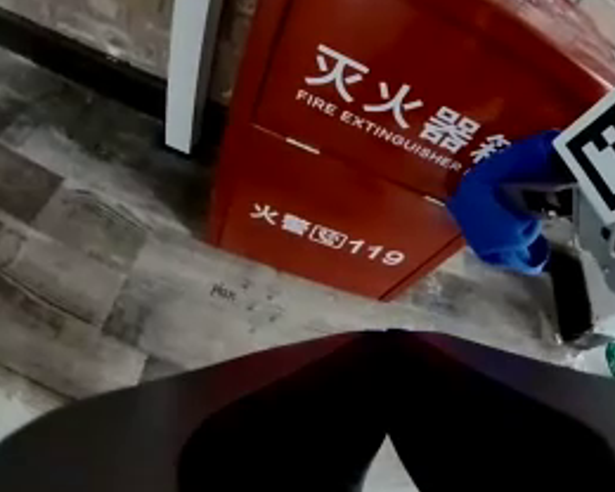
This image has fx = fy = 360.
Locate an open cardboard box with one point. I can't find the open cardboard box in this picture.
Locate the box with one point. (393, 114)
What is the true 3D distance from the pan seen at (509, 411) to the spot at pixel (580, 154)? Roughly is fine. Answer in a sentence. I can't find the pan in this picture.
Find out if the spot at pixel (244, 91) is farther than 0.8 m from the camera no
